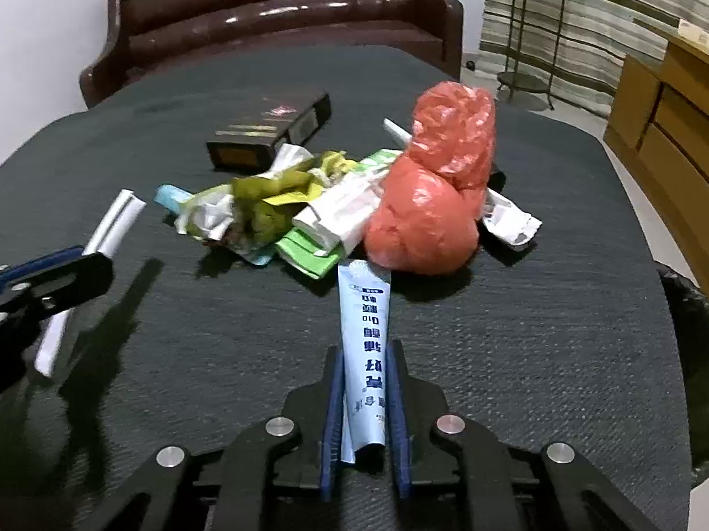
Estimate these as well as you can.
### Does the width of the red plastic bag at (421, 228) exceed 9.3 centimeters?
[A] No [B] Yes
A

